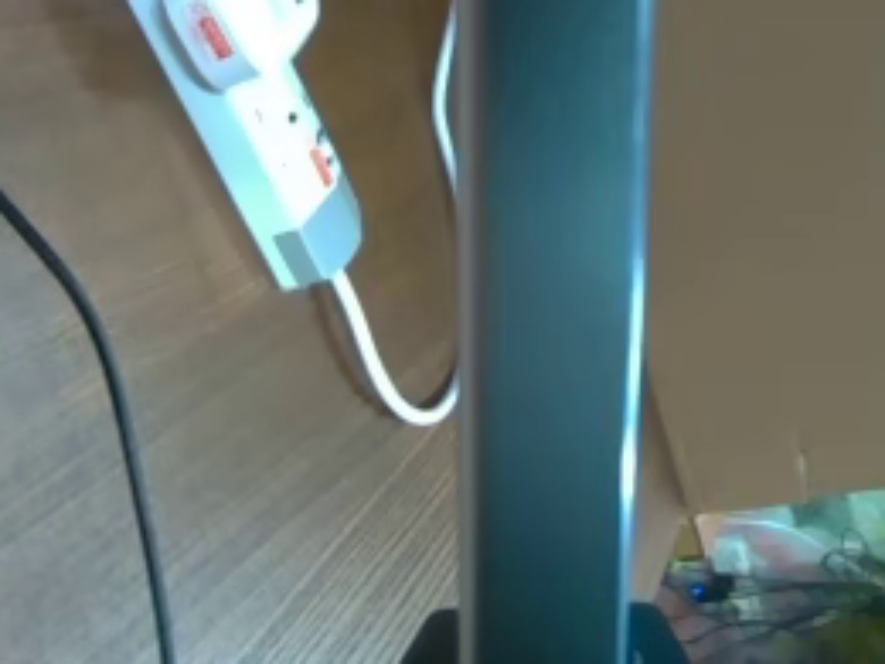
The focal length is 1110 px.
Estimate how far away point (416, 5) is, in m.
0.682
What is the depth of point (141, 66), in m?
0.451
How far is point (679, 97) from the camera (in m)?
0.851
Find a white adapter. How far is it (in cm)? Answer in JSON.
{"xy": [226, 18], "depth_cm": 42.7}
